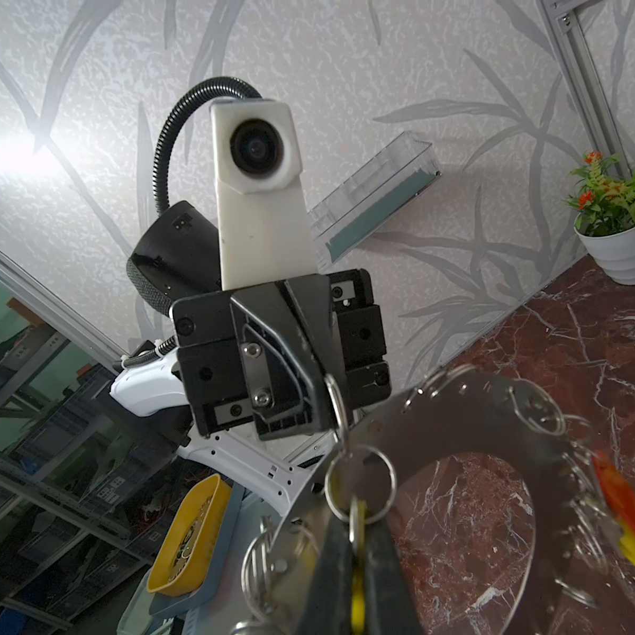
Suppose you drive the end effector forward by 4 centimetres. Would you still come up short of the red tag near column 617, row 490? no
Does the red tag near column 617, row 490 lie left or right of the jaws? right
